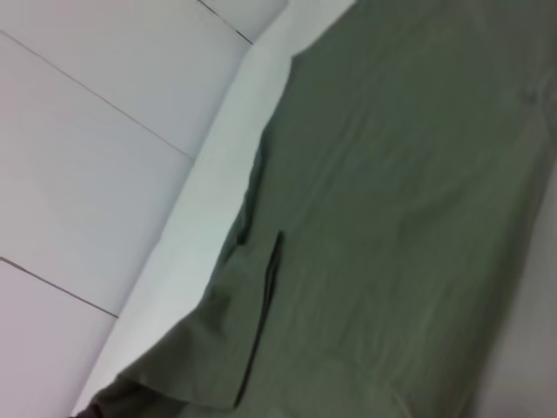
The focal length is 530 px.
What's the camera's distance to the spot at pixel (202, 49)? The spot at pixel (202, 49) sits about 126.6 centimeters away.
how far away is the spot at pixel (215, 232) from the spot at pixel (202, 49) 66.5 centimeters or so.
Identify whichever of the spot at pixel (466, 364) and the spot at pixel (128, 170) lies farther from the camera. It's the spot at pixel (128, 170).
